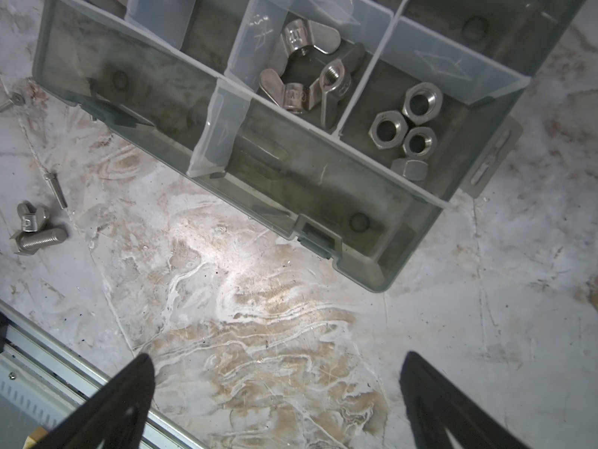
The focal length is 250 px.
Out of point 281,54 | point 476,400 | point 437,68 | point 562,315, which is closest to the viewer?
point 437,68

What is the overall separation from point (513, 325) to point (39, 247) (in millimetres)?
448

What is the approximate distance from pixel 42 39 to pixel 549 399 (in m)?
0.47

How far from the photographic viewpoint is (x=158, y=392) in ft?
0.90

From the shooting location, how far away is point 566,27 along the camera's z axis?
0.13 m

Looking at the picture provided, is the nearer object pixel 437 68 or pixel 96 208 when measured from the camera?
pixel 437 68

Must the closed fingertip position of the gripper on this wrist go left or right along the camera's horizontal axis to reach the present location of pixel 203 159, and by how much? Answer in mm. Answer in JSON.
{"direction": "left", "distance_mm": 57}

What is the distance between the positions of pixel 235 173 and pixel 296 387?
20.2 centimetres

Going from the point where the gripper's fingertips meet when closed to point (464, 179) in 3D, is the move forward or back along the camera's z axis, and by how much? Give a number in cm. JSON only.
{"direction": "forward", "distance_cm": 5.5}

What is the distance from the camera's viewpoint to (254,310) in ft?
0.79

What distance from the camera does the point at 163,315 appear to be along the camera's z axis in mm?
255

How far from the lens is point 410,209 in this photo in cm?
19.3

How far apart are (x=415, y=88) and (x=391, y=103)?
0.062 ft

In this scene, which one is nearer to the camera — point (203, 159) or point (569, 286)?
point (203, 159)

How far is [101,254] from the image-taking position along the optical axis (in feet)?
0.82

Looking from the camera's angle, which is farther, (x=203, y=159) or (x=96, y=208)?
(x=96, y=208)

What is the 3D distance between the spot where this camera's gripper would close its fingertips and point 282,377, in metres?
0.18

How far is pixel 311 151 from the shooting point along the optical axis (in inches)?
8.12

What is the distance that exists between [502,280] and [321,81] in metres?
0.20

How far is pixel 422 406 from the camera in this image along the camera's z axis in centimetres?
8.5

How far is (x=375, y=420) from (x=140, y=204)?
11.67 inches

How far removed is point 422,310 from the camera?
21.9 centimetres

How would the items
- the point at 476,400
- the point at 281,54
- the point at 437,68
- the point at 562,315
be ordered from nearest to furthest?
the point at 437,68, the point at 281,54, the point at 562,315, the point at 476,400

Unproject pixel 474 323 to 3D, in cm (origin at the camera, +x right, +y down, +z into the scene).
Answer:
(14.0, 7.5, 21.6)

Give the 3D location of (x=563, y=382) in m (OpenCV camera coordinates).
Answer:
(0.206, 0.116, 0.216)

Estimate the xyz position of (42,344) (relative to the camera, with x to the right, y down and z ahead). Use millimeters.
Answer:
(-320, 139, 288)

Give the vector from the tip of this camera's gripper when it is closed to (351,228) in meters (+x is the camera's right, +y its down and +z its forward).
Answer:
(0.052, -0.047, 0.119)
